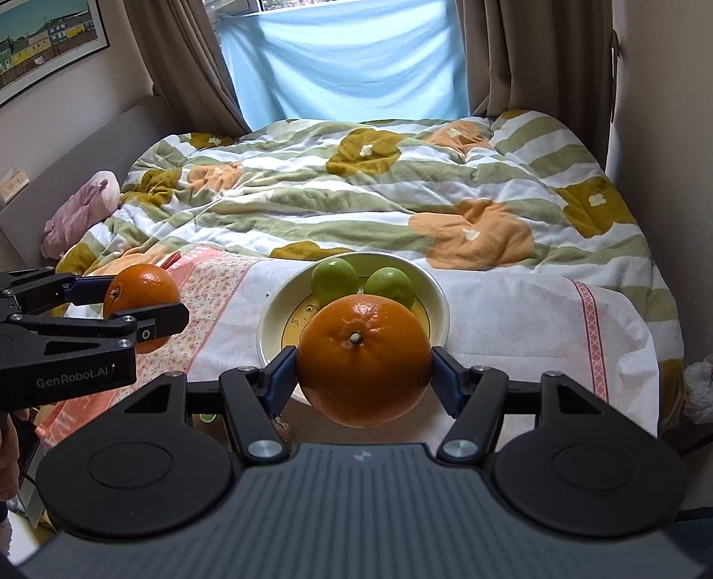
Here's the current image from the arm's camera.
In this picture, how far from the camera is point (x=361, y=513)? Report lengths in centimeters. I'd estimate 4.2 centimeters.
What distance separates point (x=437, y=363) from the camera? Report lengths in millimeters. About 119 millimeters from the camera.
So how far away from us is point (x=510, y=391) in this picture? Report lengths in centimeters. Approximately 8.7 centimeters.
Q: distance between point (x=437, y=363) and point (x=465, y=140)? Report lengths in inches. That's roughly 42.5 inches.
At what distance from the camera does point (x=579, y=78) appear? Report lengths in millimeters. 895 millimeters.
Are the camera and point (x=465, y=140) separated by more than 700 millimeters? yes
